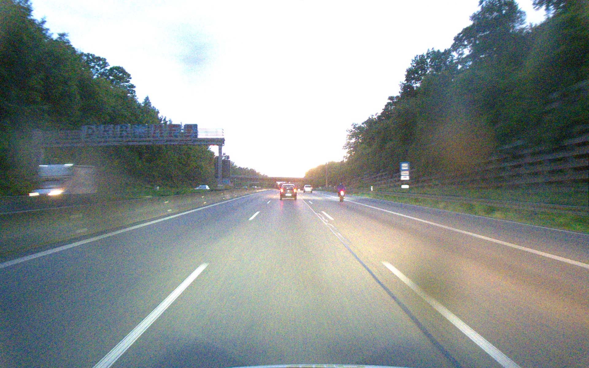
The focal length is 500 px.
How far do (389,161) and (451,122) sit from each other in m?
24.8

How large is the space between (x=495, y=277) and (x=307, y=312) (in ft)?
12.3

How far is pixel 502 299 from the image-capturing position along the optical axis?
651 centimetres

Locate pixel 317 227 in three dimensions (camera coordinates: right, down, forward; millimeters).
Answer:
(611, 1511, 16916)

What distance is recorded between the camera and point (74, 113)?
75520 millimetres

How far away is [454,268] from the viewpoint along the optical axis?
29.3 ft

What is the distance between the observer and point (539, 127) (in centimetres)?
2928

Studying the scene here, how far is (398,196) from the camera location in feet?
154

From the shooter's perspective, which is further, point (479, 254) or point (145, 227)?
point (145, 227)

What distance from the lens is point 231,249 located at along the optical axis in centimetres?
1121

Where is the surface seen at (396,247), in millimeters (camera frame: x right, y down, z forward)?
(2320, 1501, 11784)

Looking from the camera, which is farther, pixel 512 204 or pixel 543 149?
pixel 543 149

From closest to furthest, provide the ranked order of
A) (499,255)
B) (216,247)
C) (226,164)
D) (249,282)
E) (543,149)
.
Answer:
(249,282) < (499,255) < (216,247) < (543,149) < (226,164)

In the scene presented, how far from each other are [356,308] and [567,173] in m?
23.7

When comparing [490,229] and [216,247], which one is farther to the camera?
[490,229]

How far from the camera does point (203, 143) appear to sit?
182 feet

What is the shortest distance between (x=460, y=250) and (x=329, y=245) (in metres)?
3.06

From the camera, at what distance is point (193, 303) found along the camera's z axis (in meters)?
6.23

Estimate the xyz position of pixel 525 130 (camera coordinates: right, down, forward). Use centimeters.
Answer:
(1422, -305, 3107)

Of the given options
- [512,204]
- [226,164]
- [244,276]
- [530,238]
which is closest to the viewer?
[244,276]

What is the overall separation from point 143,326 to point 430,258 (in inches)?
253

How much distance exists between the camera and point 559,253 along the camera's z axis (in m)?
10.7

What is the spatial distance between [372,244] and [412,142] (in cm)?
5144
